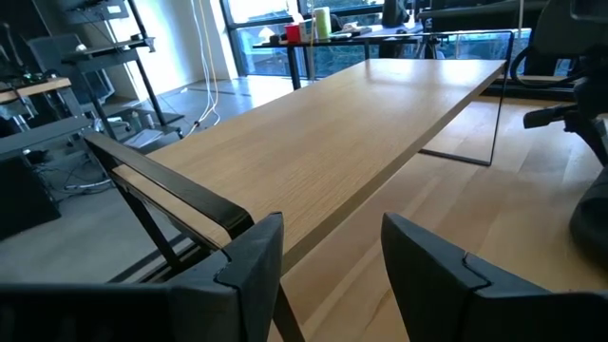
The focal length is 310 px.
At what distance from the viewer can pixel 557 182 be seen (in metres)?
0.382

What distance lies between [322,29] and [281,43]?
348mm

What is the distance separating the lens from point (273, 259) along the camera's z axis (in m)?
0.085

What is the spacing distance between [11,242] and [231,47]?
10.316 ft

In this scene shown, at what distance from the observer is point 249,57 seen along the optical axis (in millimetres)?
4056

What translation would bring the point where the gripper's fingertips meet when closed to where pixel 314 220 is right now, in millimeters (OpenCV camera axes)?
(-6, 5, 52)

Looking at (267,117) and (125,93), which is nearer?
(267,117)

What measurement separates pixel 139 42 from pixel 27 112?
1.127 meters

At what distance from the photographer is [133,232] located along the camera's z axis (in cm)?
195.9

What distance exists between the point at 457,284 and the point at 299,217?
0.110 meters

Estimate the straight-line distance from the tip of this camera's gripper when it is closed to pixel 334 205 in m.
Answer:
0.062

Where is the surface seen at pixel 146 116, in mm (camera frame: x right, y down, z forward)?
(-1743, -632, 3329)

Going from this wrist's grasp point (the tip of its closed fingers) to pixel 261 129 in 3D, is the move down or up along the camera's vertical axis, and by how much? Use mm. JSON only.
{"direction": "up", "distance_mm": 60}

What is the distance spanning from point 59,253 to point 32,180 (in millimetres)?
636

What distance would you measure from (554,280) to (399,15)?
2.486 metres

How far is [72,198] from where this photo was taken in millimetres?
2508

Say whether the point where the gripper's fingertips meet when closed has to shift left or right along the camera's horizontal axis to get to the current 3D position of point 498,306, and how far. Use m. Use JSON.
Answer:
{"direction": "right", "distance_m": 0.022}

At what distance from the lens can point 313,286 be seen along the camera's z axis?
0.299 meters

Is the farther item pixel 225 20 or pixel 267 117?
pixel 225 20

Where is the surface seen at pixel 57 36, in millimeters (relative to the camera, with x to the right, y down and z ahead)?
(-2704, -1495, 3299)

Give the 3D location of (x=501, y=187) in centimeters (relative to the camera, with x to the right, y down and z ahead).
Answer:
(24.8, 1.7, 38.9)

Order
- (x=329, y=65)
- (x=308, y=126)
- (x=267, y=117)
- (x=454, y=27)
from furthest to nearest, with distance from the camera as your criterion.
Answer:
(x=329, y=65) > (x=454, y=27) > (x=267, y=117) > (x=308, y=126)

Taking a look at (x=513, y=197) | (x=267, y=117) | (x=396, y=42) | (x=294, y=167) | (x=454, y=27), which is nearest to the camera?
(x=294, y=167)

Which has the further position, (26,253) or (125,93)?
(125,93)

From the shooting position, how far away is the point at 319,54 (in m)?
3.118

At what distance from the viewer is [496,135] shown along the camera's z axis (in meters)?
0.508

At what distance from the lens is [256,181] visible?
20.6cm
